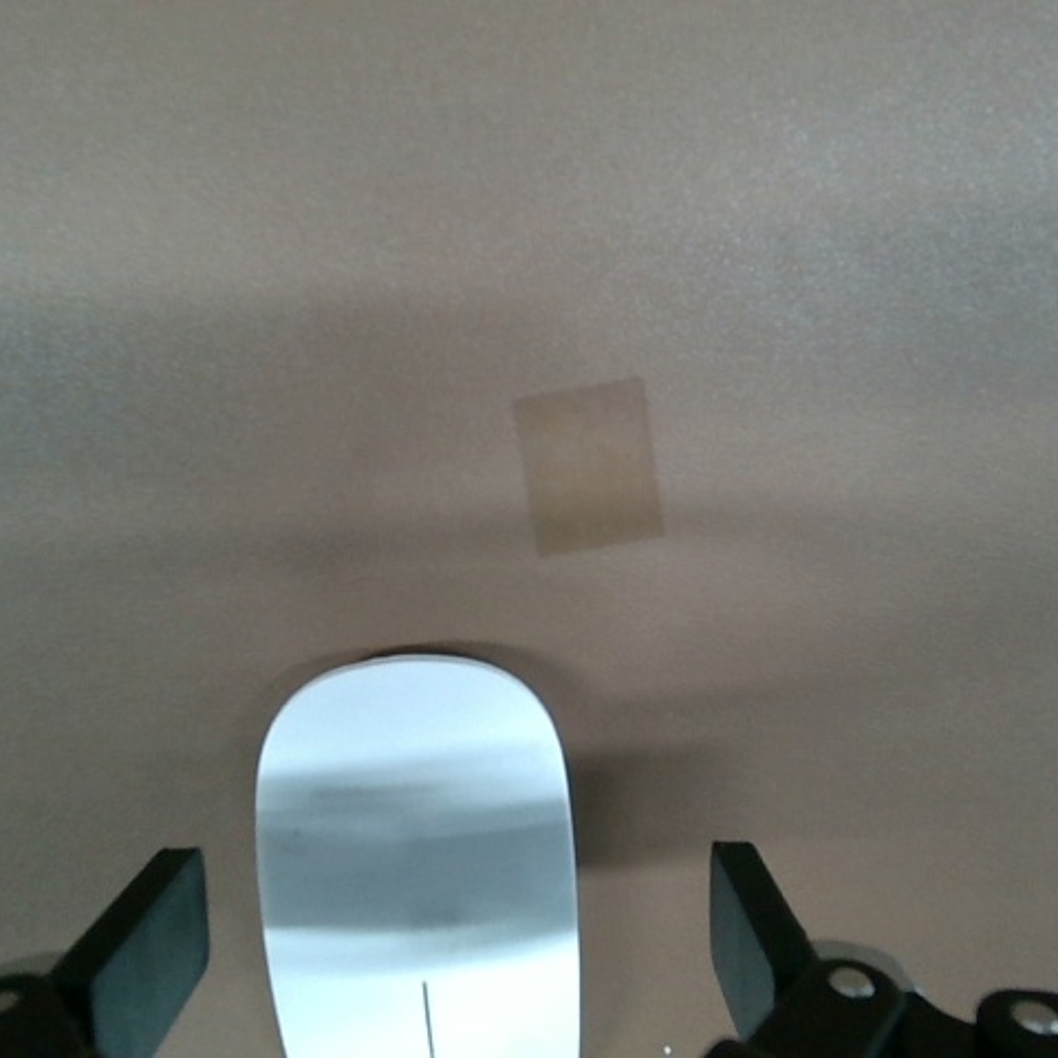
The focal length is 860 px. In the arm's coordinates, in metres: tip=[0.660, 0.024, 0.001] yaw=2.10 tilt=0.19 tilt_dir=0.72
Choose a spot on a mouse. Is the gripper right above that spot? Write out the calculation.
Mouse: pixel (419, 862)
Spot straight below the gripper: (462, 861)
Gap right in the picture ≈ -0.008 m
Gap up in the picture ≈ 0.000 m
Picture right, in the arm's axes = (cos(yaw), sin(yaw)) = (cos(2.10), sin(2.10)) = (-0.505, 0.863)
Picture up, in the arm's axes = (-sin(yaw), cos(yaw)) = (-0.863, -0.505)
Move = gap right × picture right + gap up × picture up = -0.008 × (-0.505, 0.863) + 0.000 × (-0.863, -0.505) = (0.004, -0.007) m
Goal = tip + move = (0.660, 0.024) + (0.004, -0.007) = (0.664, 0.017) m
Distance to move = √(0.004² + (-0.007)²) = 0.008 m
Lined up (within 0.02 m)? 0.008 < 0.02, so yes
